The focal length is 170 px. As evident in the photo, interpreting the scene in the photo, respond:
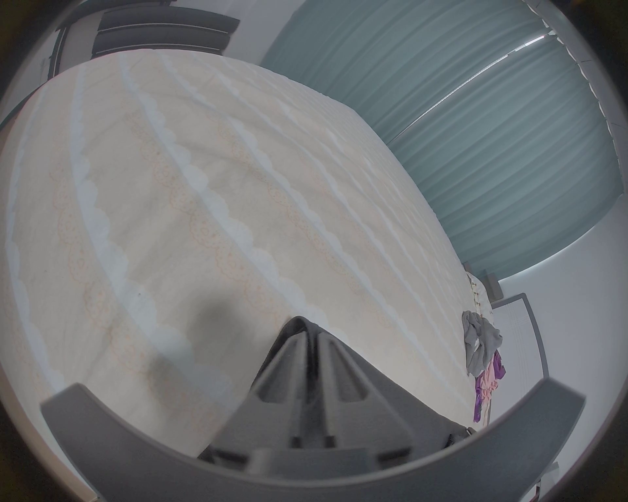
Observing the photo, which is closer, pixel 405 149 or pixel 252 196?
pixel 252 196

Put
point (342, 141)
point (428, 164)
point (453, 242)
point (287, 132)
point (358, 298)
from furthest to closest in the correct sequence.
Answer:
point (453, 242), point (428, 164), point (342, 141), point (287, 132), point (358, 298)

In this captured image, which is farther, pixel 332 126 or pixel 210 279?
pixel 332 126

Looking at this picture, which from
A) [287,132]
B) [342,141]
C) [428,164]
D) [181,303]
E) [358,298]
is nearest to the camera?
[181,303]

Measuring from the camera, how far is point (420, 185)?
1226 millimetres

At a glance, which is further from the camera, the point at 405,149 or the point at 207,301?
the point at 405,149

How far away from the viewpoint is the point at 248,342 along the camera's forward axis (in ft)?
0.30

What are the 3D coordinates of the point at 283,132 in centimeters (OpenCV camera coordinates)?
(-4.2, -16.8, 20.9)

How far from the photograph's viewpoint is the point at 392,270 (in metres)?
0.23

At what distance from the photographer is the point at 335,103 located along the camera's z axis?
0.69 m

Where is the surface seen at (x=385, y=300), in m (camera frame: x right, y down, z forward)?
(0.087, 0.059, 0.192)

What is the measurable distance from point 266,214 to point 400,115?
153.4 cm

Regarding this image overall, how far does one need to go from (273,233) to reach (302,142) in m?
0.17

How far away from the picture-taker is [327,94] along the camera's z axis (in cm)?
117.3

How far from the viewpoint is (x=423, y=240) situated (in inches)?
16.92

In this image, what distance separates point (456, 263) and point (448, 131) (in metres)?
1.00

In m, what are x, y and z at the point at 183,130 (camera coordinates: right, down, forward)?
(-0.119, -0.111, 0.111)

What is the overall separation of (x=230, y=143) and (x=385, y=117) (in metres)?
1.50

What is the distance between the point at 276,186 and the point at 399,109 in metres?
1.51

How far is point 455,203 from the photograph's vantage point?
1.13 m

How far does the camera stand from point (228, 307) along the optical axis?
94 millimetres

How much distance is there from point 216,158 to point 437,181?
1.57m

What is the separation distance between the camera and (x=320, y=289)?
0.14 meters
